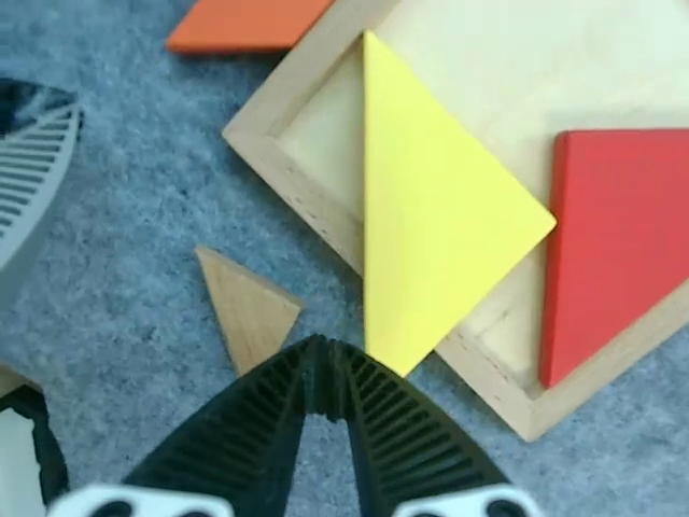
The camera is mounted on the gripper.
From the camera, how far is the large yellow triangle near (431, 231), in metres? The depth is 0.123m.
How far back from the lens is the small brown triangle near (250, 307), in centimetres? Roughly 13.4cm from the viewpoint.
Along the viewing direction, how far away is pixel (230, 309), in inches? Close to 5.3in.
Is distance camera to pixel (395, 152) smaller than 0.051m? No
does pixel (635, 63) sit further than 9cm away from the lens Yes
